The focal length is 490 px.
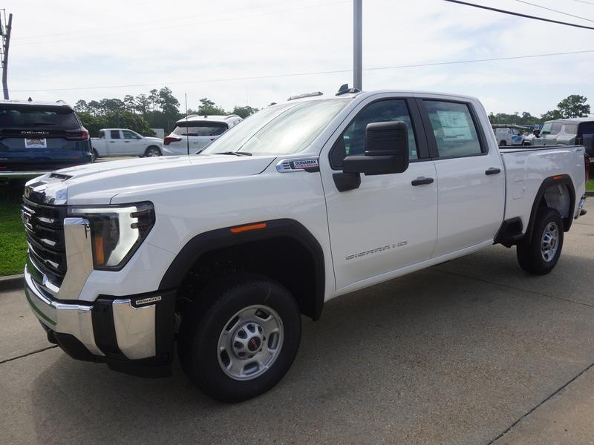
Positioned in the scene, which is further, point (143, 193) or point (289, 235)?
point (289, 235)

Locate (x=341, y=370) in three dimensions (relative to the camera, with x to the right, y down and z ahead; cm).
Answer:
(31, 103, 343)

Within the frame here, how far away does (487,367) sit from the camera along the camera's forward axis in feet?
11.1

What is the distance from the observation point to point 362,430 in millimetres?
2711

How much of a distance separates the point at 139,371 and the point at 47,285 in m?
0.72

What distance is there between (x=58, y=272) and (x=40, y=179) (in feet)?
2.56

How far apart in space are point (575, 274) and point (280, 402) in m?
4.17

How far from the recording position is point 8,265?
18.5 feet

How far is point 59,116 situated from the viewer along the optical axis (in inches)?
334

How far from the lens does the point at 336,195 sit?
326 centimetres

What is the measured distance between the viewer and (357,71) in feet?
46.5

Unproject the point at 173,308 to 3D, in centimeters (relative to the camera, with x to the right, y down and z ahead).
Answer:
(-65, 45, 260)

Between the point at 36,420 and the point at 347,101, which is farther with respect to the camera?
the point at 347,101

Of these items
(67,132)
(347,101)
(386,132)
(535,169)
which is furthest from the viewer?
(67,132)

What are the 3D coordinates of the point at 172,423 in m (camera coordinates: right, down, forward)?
(-0.72, 1.16, 2.84)

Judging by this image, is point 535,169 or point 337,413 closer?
point 337,413

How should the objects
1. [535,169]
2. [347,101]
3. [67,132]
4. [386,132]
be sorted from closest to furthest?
[386,132], [347,101], [535,169], [67,132]

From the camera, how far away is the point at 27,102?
8.34 m

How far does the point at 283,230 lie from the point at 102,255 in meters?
1.03

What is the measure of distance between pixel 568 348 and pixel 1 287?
212 inches

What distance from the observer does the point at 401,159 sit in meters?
3.02

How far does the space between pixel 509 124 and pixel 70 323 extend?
31.9 metres

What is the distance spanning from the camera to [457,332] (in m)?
4.02
